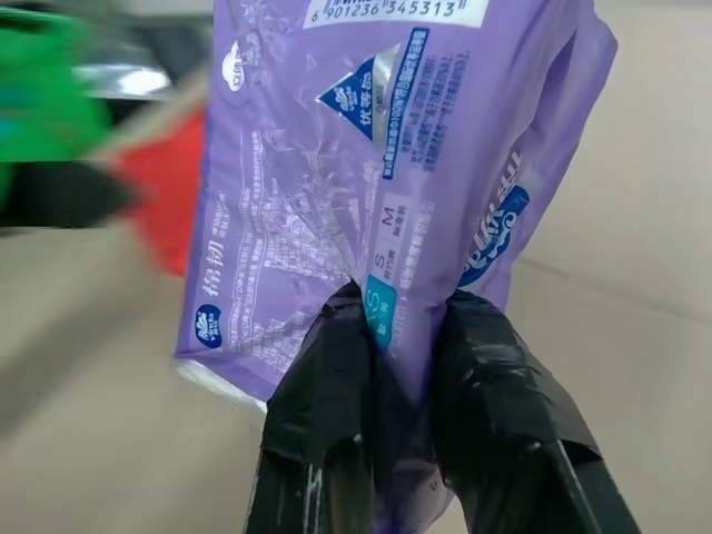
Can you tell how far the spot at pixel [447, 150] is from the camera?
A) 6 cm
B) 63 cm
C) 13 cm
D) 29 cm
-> A
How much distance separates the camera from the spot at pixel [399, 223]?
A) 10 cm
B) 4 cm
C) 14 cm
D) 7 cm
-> D
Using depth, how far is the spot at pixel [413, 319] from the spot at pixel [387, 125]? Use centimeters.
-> 3 cm
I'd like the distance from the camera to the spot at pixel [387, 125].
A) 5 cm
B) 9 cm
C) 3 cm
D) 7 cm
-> D
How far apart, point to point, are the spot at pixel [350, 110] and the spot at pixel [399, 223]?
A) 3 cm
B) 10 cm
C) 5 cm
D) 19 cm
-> A
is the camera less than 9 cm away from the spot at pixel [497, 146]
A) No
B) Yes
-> B
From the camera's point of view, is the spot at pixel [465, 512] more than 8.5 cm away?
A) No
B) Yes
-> A
